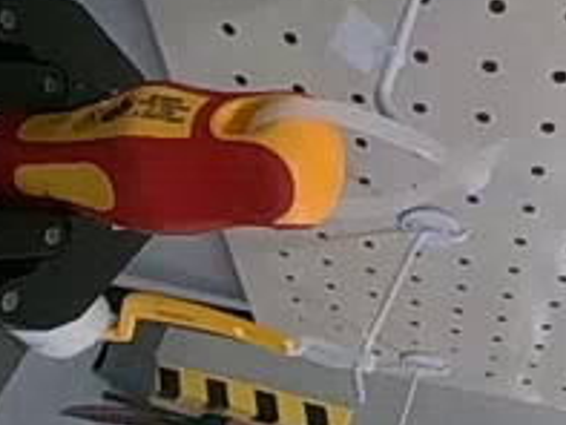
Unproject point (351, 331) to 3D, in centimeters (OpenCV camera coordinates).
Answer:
(5.3, 8.9, 47.2)

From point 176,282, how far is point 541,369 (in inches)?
12.48

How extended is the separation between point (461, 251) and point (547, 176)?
0.083 metres

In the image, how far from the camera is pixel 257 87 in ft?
0.996

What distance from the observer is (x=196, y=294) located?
58.3 cm

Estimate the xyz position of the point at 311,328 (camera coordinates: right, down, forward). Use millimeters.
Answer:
(24, 89, 490)

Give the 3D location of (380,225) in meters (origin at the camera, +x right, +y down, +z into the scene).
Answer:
(0.057, 0.007, 0.357)

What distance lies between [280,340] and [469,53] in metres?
0.161

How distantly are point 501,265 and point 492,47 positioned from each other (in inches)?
6.09

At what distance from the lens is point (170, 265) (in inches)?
21.84

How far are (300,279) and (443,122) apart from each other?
0.190 m

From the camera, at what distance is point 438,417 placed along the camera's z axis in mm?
1992

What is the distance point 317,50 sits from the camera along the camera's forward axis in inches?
10.68

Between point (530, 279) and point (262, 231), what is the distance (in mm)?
165

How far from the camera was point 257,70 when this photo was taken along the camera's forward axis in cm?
29.4

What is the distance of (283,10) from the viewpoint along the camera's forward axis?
10.26 inches

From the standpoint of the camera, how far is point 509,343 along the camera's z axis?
413 mm

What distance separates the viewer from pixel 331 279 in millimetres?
421
